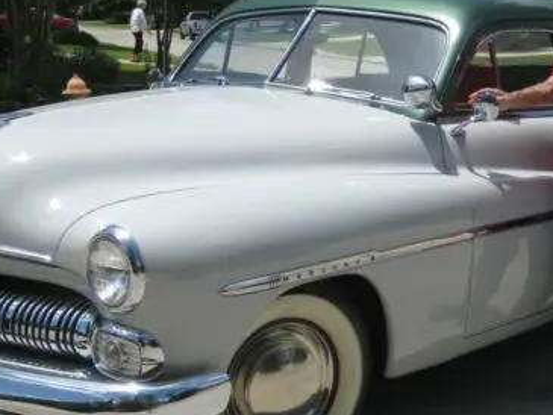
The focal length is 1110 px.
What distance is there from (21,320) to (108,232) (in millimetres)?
462

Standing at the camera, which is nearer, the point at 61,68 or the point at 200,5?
the point at 61,68

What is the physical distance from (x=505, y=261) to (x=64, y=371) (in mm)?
1843

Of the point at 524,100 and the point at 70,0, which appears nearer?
the point at 524,100

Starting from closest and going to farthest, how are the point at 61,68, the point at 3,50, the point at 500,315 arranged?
the point at 500,315 → the point at 61,68 → the point at 3,50

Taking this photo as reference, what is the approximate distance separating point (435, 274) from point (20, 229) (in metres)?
1.47

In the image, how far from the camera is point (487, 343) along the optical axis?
440 centimetres

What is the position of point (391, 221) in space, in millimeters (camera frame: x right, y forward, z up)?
(397, 3817, -50)

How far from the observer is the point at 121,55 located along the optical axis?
3170cm

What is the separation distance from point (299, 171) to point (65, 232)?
915 mm

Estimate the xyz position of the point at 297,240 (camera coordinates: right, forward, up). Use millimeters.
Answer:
(67, 3483, -102)

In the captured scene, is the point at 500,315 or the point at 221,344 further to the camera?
the point at 500,315

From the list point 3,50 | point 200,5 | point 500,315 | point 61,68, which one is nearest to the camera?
point 500,315

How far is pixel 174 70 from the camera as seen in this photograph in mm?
5460

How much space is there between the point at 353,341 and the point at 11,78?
1181 centimetres

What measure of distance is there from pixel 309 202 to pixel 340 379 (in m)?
0.63

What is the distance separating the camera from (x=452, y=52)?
4460mm

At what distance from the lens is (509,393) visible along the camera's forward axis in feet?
15.6

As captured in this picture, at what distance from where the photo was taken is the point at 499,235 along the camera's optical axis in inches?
168

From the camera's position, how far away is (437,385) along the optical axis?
4.84 m

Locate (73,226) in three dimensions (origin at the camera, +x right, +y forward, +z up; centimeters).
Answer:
(-60, 335, -6)

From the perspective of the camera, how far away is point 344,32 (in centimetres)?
474

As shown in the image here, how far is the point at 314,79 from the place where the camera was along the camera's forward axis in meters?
4.68
